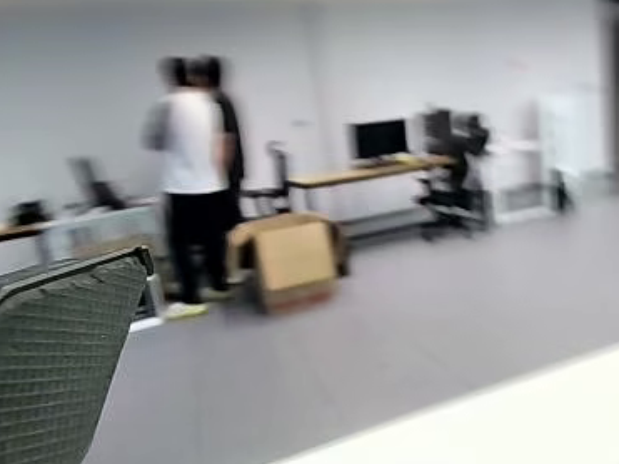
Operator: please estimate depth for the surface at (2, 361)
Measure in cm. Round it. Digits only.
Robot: 7
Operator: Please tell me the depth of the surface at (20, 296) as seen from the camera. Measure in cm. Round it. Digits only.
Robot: 7
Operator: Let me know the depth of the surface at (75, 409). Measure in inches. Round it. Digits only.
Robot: 3
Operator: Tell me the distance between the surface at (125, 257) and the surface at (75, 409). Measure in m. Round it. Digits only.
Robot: 0.03
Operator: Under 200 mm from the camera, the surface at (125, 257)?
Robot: Yep.
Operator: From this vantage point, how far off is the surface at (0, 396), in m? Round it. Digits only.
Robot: 0.07
